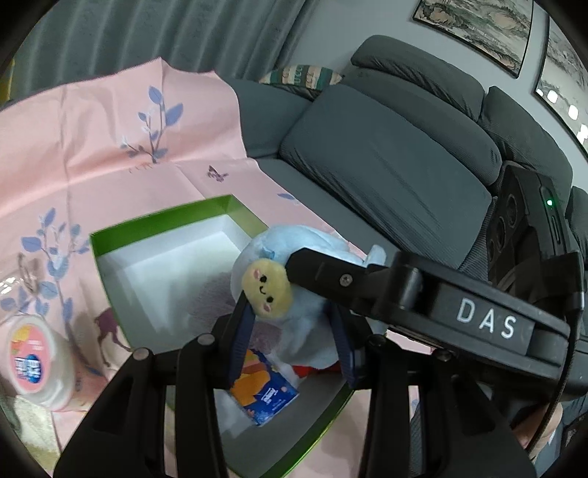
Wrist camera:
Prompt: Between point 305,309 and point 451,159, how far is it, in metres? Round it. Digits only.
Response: 0.71

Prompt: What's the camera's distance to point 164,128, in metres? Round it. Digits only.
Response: 0.38

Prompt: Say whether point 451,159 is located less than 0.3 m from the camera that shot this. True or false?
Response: false

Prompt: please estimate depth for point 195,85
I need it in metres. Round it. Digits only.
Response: 0.42

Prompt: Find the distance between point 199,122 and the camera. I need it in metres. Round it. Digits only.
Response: 0.44

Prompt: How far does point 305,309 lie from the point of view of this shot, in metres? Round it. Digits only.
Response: 0.11

